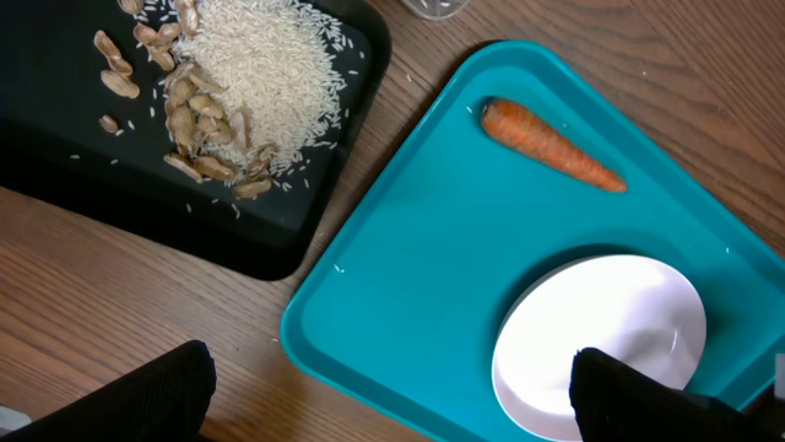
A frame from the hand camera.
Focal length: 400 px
How wide should I open the fingers to get around the carrot? 2.2 centimetres.
Please determine how far apart the carrot located at (x=513, y=127) and the tray located at (x=470, y=220) are. 8.0 centimetres.
Need depth of the carrot from the camera. 26.8 centimetres.
